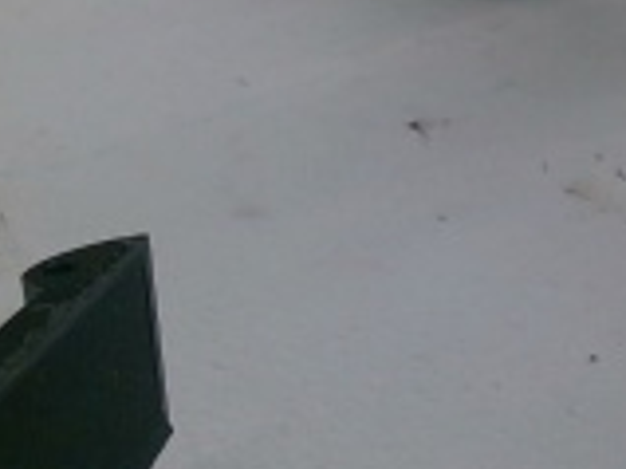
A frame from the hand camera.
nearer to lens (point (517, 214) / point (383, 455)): point (383, 455)
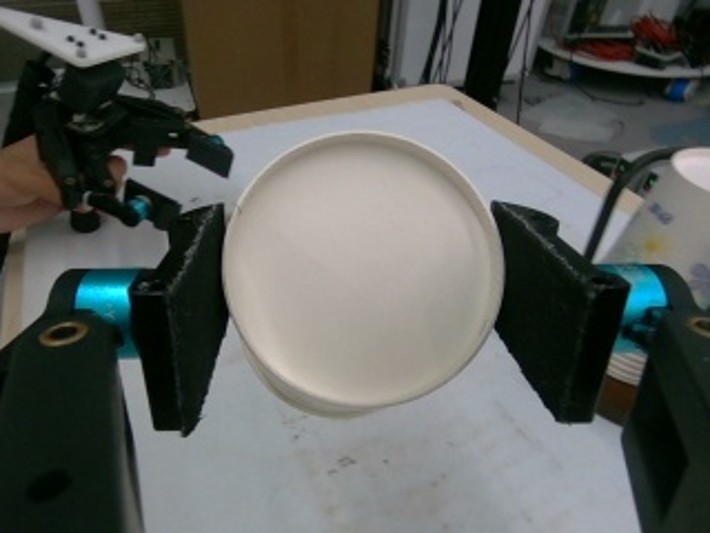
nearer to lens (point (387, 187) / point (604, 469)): point (387, 187)
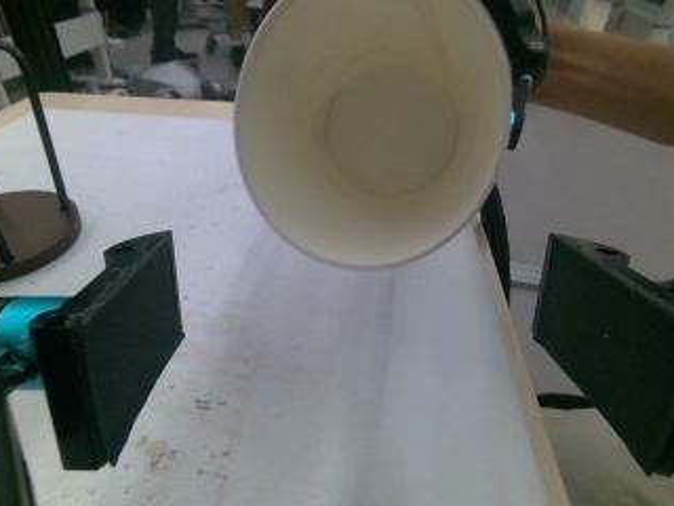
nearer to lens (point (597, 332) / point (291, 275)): point (597, 332)
